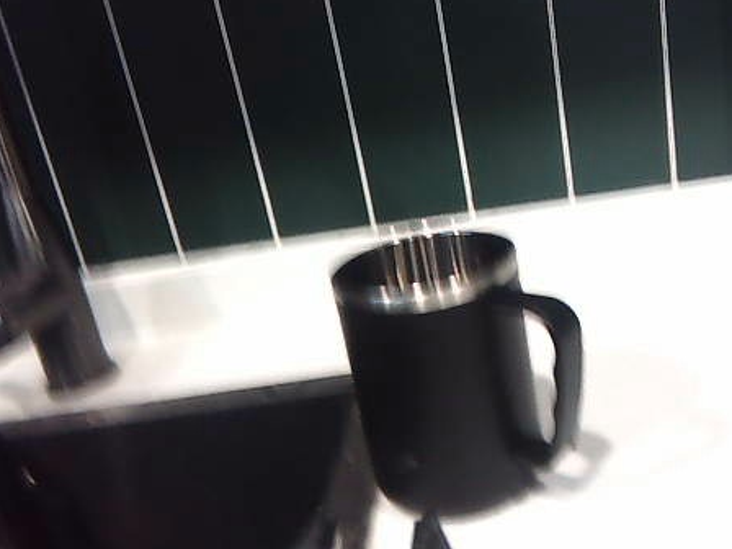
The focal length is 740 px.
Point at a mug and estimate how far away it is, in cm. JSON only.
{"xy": [430, 304], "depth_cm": 29.6}
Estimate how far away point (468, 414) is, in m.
0.31
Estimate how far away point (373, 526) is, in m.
0.34
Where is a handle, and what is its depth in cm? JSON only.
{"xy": [554, 312], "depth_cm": 29.3}
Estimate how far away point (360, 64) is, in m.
0.54
